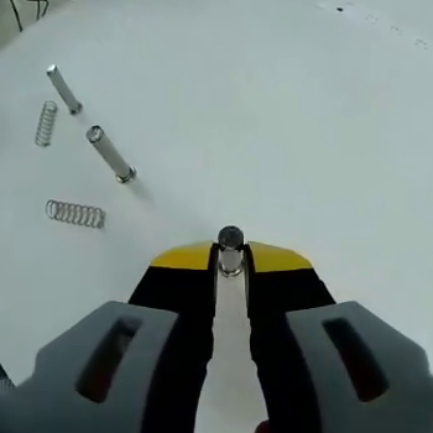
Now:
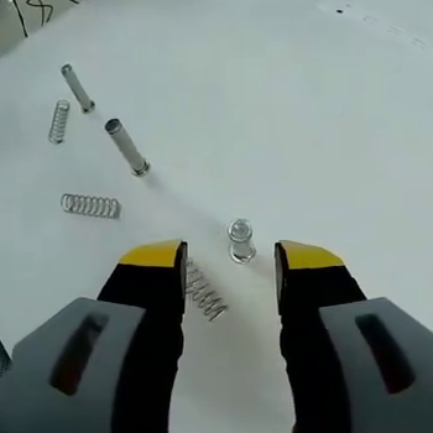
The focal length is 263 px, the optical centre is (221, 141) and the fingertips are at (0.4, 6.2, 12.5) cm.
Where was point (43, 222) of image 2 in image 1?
[30, 227]
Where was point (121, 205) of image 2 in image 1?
[106, 214]
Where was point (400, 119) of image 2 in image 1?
[402, 123]
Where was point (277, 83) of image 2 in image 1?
[275, 83]
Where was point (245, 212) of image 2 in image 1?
[236, 217]
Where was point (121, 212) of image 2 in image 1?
[106, 221]
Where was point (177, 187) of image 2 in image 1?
[164, 194]
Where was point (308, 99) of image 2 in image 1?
[307, 101]
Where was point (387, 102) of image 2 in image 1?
[389, 105]
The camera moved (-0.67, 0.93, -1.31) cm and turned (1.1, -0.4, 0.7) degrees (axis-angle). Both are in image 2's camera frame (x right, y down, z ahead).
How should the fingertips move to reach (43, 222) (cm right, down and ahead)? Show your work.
In image 1: (30, 227)
Lens distortion: too large to triangulate
Depth by eye ≈ 18.7 cm
Right of the camera ≈ -15.9 cm
Down from the camera ≈ 7.3 cm
Offset = (right, down, depth) - fingertips = (-15.9, 7.3, 18.7) - (0.4, 6.2, 12.5) = (-16.3, 1.1, 6.2) cm
Would closing now pinch that exact spot? no
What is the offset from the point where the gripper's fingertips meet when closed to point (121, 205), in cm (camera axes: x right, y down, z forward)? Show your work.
In image 1: (106, 214)
Lens distortion: too large to triangulate
Depth by eye ≈ 19.7 cm
Right of the camera ≈ -8.1 cm
Down from the camera ≈ 5.3 cm
Offset = (right, down, depth) - fingertips = (-8.1, 5.3, 19.7) - (0.4, 6.2, 12.5) = (-8.5, -0.9, 7.2) cm
Would closing now pinch that exact spot? no
